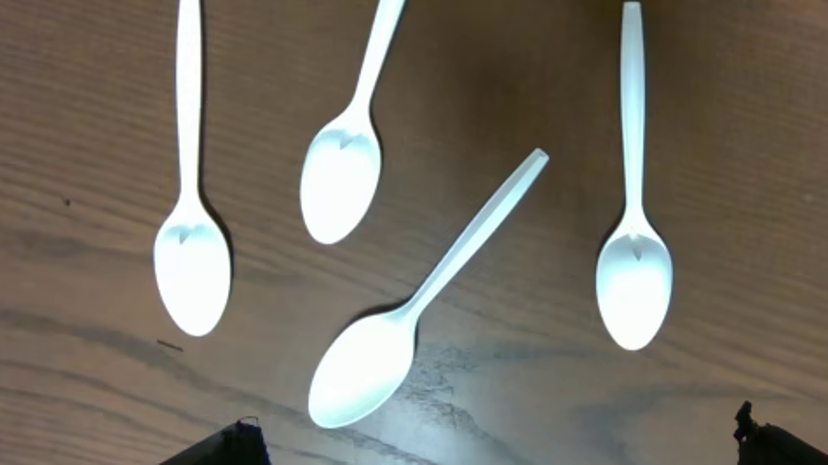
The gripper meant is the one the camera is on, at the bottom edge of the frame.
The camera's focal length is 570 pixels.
How far must the arm move sideways so the gripper is aligned with the white spoon at (189,251)? 5.9 in left.
How far must the jaws travel forward to reach the level of the white spoon at (189,251)? 7.0 in.
